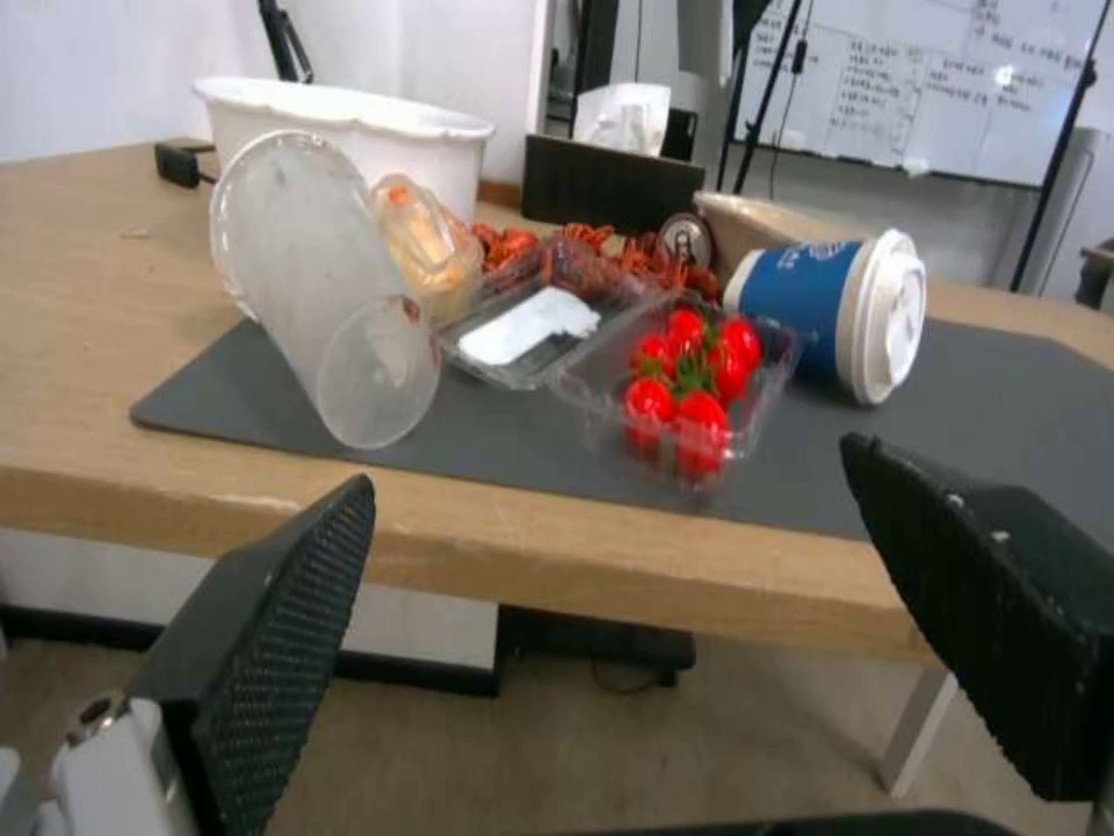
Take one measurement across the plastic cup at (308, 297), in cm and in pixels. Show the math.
True span ≈ 7.1 cm
Endpoints: (257, 321), (393, 259)
Span in pixels = √((393 − 257)² + (321 − 259)²) = 149 px
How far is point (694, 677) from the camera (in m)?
1.224
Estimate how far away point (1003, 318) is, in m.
0.659
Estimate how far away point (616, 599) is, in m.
0.222
